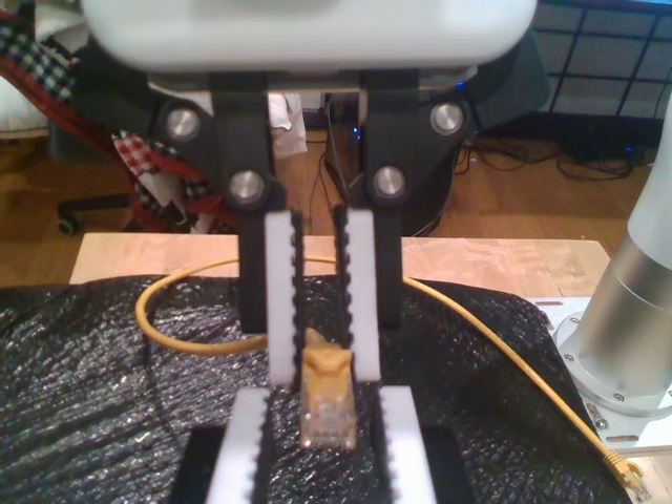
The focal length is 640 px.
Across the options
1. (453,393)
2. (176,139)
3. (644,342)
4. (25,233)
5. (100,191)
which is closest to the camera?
(176,139)

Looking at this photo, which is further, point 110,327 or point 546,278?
point 546,278

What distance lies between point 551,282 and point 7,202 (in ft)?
5.93

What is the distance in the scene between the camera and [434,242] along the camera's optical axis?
0.74 metres

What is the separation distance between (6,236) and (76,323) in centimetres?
159.3

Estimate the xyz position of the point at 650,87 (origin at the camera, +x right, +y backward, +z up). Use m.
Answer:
(1.170, -2.414, 0.632)

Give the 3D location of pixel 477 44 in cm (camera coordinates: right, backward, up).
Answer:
(2.5, -11.6, 3.8)

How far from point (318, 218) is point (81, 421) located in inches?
62.88

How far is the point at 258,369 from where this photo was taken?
47.6 cm

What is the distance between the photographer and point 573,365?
0.60 metres

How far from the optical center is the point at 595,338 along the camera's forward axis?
57.7cm

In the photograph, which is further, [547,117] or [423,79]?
[547,117]

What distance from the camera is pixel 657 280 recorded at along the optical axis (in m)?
0.50

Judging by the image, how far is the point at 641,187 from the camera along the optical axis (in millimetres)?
2420

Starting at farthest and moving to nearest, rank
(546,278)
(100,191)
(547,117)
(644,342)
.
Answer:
(547,117) > (100,191) > (546,278) > (644,342)

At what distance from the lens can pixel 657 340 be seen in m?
0.54

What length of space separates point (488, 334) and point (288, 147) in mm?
1088

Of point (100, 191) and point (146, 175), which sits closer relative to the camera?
point (146, 175)

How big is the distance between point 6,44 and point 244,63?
1058 mm

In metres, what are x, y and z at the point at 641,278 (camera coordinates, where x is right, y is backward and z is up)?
(0.242, -0.514, -0.017)

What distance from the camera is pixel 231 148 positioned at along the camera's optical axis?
13.6 cm

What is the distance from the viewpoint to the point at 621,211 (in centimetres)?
229.2

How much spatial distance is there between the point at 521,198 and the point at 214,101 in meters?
2.27
